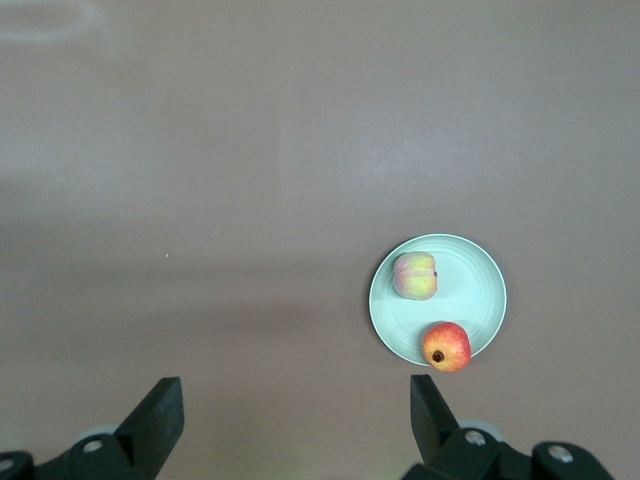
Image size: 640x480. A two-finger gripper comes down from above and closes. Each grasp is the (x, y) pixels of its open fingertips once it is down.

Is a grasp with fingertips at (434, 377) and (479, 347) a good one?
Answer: No

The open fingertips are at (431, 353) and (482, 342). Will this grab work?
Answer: No

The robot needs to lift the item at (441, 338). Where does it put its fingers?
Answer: [[422, 359], [469, 331]]

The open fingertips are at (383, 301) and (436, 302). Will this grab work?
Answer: No

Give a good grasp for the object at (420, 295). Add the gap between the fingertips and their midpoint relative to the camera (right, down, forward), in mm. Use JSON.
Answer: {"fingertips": [[387, 276], [441, 275]], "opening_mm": 84, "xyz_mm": [144, 54, 608]}

